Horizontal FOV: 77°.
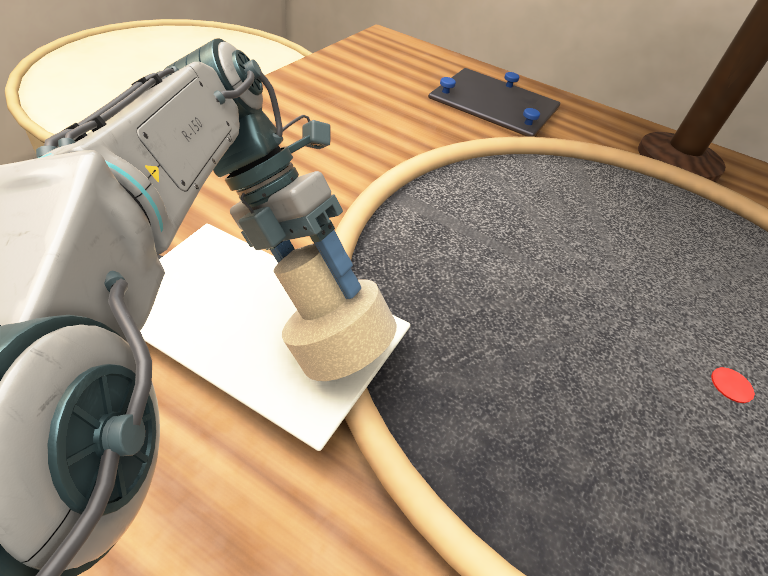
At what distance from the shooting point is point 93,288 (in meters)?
0.22

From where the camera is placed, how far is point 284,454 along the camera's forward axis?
1.788 ft

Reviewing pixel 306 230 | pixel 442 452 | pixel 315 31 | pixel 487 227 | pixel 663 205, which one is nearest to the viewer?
pixel 306 230

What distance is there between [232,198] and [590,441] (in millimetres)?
669

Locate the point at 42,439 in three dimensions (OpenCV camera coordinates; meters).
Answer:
(-0.113, 0.050, 0.160)

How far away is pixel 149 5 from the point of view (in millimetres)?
2110

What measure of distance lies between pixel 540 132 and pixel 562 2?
4.426ft

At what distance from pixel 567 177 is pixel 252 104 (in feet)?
2.48

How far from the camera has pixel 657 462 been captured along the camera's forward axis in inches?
22.93

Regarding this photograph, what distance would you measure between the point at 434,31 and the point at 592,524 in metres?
2.48

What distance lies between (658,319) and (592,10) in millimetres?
1852

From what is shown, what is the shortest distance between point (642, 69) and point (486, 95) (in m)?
1.31

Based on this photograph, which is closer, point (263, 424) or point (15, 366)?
point (15, 366)

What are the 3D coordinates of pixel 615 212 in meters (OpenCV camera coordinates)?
(0.448, -0.146, 0.934)

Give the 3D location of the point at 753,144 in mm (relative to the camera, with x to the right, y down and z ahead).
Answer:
(1561, -606, 2038)

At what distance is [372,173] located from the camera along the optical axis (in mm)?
944

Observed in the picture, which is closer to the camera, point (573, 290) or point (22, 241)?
point (22, 241)

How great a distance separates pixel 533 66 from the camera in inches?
90.87

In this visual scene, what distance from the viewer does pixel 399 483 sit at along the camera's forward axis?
19.73 inches

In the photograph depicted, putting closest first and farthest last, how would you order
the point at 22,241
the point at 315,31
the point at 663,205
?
the point at 22,241 → the point at 663,205 → the point at 315,31

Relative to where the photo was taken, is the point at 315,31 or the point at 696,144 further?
the point at 315,31

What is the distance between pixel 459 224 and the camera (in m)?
0.85

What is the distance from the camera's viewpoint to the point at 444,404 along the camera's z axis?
0.60 m
